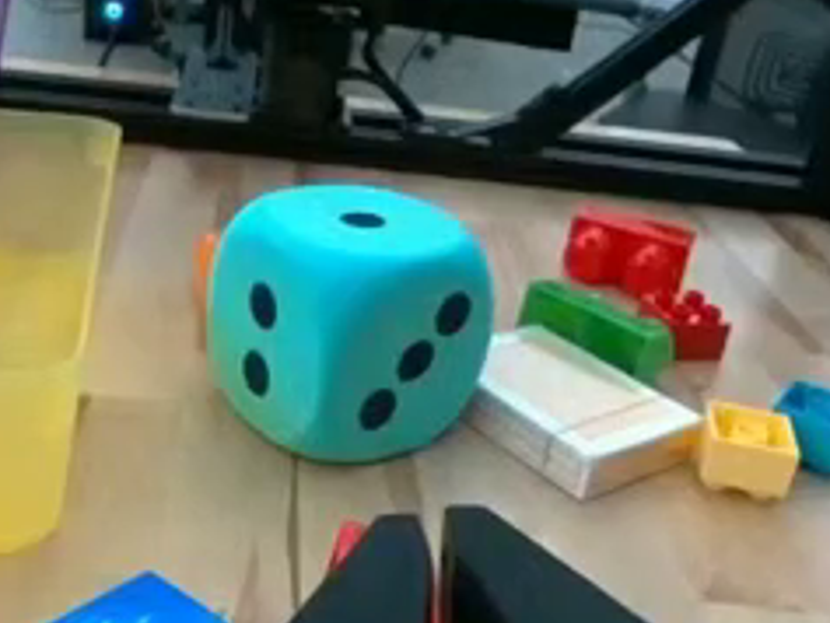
Suppose the blue brick at (828, 414) got nudged directly toward the teal die at (355, 274). Would it move to the right or left in the image?
A: left
B: right
A

If the blue brick at (828, 414) and the teal die at (355, 274) traded places, would the blue brick at (828, 414) then be on the right or left of the teal die at (355, 274) in the photo?
A: right
B: left
B

